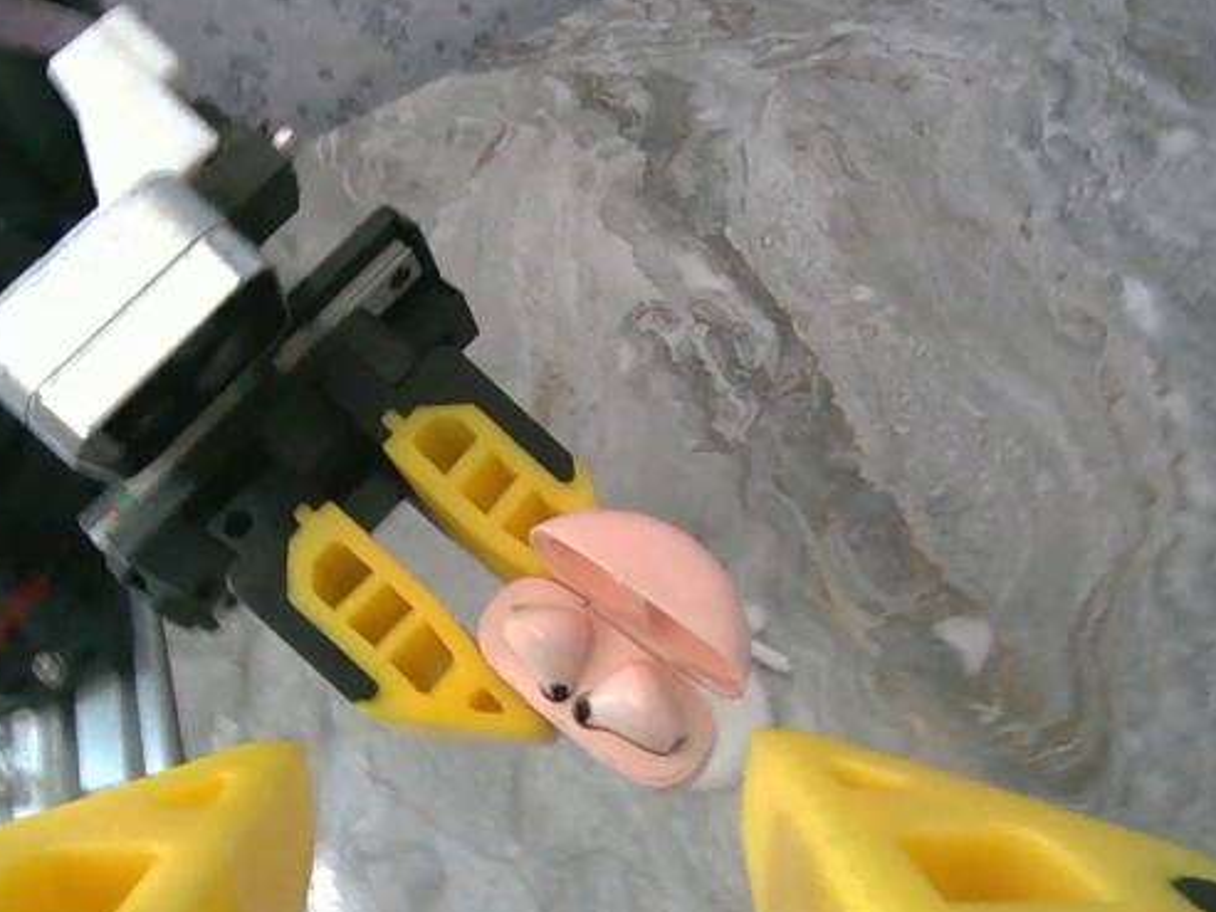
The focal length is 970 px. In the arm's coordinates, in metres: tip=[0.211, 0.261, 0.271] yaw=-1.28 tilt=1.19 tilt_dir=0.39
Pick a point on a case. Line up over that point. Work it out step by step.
Case: at (626, 675)
Where the gripper would land: below the image
Error right in the image ≈ 0.002 m
Error up in the image ≈ 0.043 m
Image right, in the arm's axes = (cos(yaw), sin(yaw)) = (cos(-1.28), sin(-1.28)) = (0.287, -0.958)
Image up, in the arm's axes = (-sin(yaw), cos(yaw)) = (0.958, 0.287)
Move = error right * image right + error up * image up = 0.002 * (0.287, -0.958) + 0.043 * (0.958, 0.287) = (0.042, 0.010) m
Goal = tip + move = (0.211, 0.261) + (0.042, 0.010) = (0.253, 0.271) m
Distance to move = sqrt(0.042^2 + 0.010^2) = 0.043 m
Lined up to begin with (within 0.02 m)? 0.043 >= 0.02, so no
